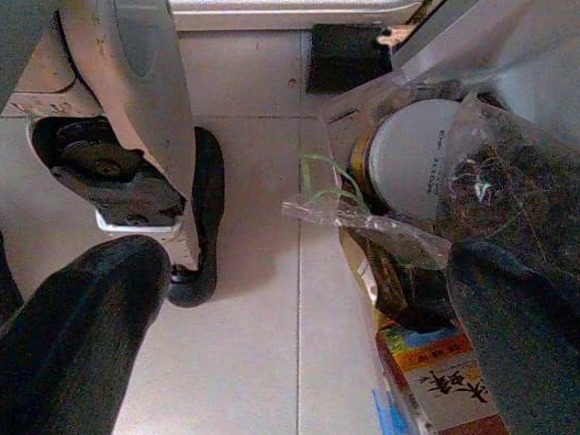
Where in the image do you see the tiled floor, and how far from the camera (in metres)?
[255,386], 0.549 metres

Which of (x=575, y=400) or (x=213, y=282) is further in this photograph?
(x=213, y=282)

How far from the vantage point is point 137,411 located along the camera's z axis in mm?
538

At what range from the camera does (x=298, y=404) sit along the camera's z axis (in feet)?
1.811

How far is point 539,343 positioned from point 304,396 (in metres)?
0.518

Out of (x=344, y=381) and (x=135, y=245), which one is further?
(x=344, y=381)

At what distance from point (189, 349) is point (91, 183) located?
1.113ft

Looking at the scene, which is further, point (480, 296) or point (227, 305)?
point (227, 305)

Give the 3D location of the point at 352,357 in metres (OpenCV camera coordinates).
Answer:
(0.076, 0.172, 0.554)

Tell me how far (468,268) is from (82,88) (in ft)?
0.544

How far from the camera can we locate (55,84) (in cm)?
17.3

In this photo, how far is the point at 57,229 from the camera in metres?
0.516

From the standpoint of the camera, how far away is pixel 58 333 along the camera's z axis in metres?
0.062

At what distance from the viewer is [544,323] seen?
7.1 centimetres

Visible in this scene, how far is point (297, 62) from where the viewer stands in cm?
51.9

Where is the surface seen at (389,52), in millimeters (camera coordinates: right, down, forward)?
(108, -180, 480)

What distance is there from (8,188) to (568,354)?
0.577 metres

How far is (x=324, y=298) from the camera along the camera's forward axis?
55.2cm
